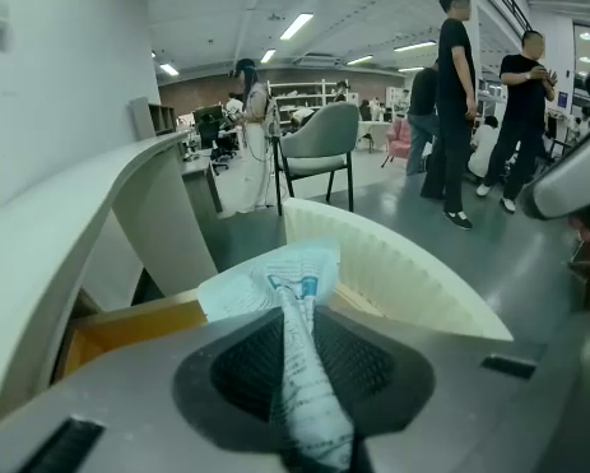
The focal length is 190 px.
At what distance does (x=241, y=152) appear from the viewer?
428.5 centimetres

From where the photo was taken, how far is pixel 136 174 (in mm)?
464

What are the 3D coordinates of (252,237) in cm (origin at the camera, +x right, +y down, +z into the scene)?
(-28.4, 1.1, 128.9)

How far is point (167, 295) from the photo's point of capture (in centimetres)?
75.4

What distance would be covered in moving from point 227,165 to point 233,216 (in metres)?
2.629

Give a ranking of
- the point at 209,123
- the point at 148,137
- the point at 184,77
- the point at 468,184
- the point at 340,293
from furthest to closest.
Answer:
1. the point at 184,77
2. the point at 209,123
3. the point at 468,184
4. the point at 148,137
5. the point at 340,293

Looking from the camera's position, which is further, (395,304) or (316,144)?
(316,144)

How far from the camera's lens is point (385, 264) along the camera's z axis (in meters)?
0.139

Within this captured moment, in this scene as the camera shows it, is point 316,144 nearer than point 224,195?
Yes

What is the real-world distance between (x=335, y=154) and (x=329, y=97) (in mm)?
5070

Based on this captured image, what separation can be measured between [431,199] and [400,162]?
6.225ft

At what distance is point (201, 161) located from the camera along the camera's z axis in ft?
4.933

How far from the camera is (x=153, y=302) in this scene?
175 millimetres

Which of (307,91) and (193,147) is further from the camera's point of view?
(307,91)

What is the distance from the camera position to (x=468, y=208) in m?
1.366

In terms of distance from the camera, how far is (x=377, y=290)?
0.501ft

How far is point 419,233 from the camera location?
1.179 meters

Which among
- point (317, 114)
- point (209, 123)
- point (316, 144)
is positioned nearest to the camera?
point (317, 114)

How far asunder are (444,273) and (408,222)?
140.8cm

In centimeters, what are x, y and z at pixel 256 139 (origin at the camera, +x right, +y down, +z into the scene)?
(-36.5, -90.8, 165.2)

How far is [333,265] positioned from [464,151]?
5.401ft

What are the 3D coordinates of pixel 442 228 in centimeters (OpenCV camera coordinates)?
(107.1, -3.2, 119.3)

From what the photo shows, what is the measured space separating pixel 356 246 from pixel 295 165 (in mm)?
973
